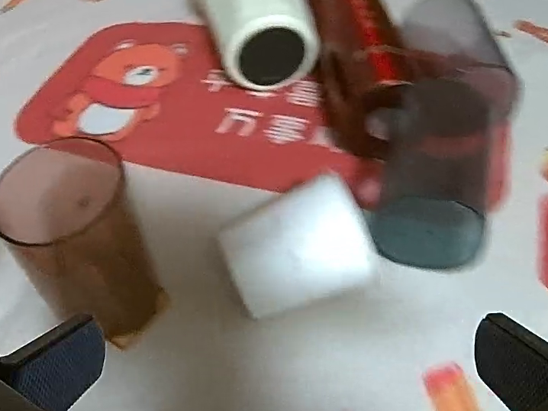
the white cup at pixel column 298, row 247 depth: 0.27 metres.
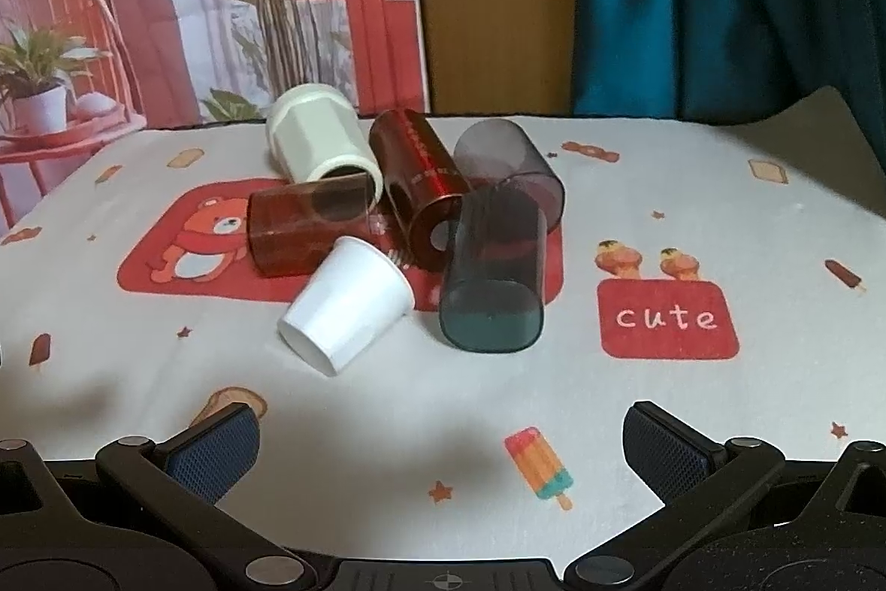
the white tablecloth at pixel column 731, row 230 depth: 0.42 metres.
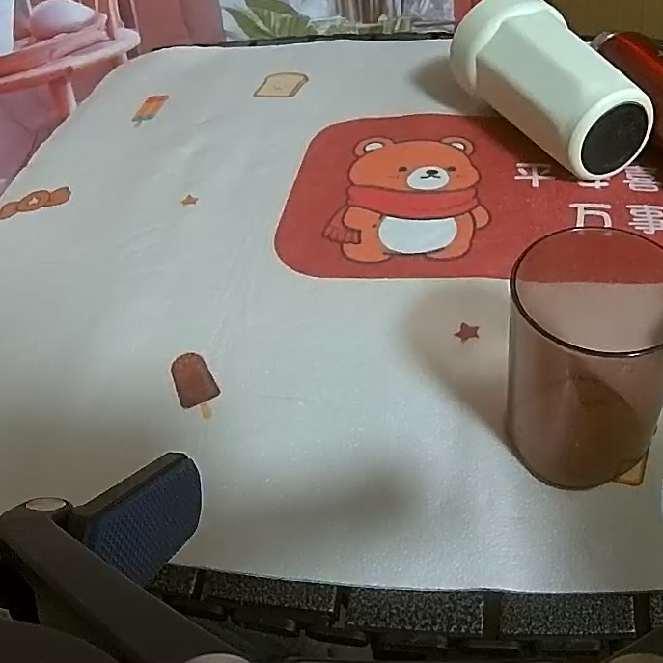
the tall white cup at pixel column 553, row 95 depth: 0.43 metres.
